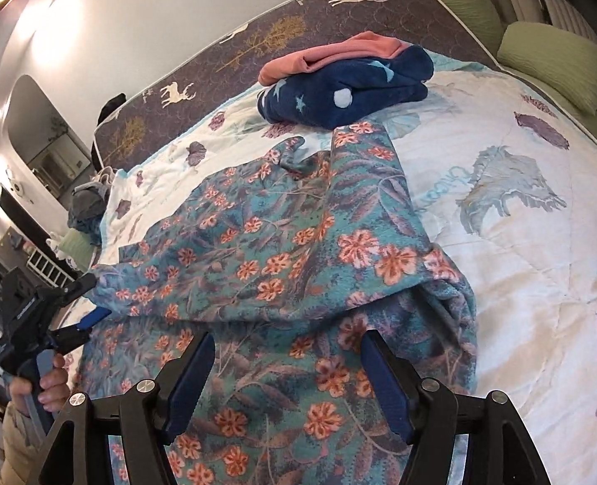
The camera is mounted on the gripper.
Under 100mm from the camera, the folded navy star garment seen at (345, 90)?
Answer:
no
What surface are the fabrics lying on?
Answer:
They are lying on a bed with a light, patterned cover.
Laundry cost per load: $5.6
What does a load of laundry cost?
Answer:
A load of laundry costs $5.6.
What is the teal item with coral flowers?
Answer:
It is a piece of floral fabric, possibly a garment.
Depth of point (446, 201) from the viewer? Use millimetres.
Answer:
155mm
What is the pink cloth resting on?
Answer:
The navy cloth with stars
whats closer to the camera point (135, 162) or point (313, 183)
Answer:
point (313, 183)
